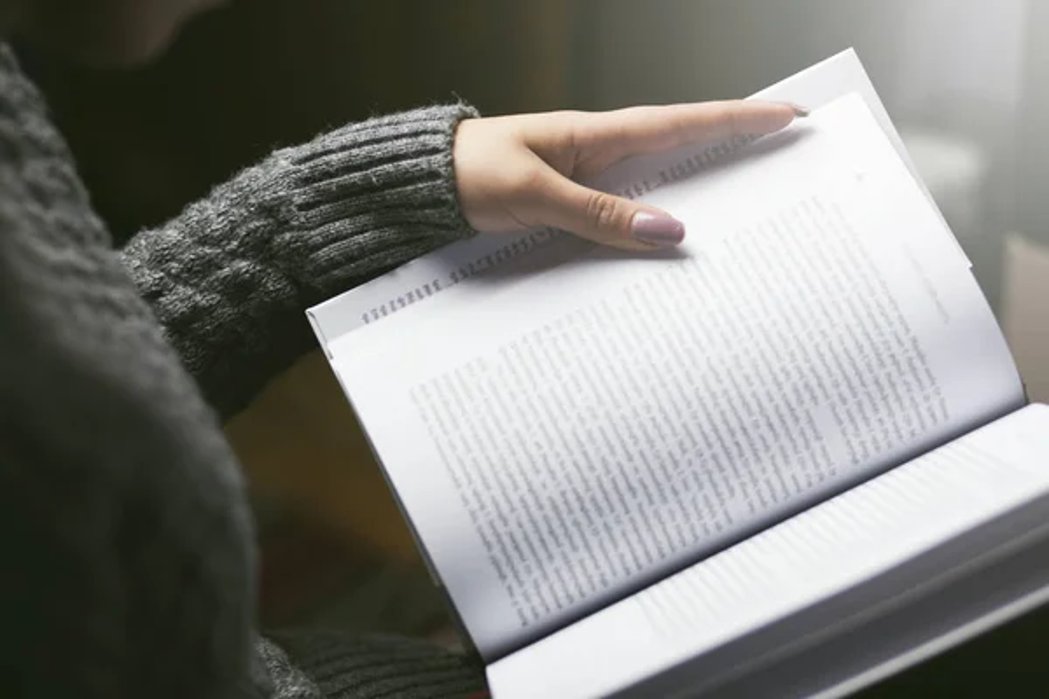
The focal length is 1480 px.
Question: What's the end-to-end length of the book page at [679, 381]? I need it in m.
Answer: 0.215 metres.

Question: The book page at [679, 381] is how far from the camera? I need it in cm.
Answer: 52.4 centimetres.

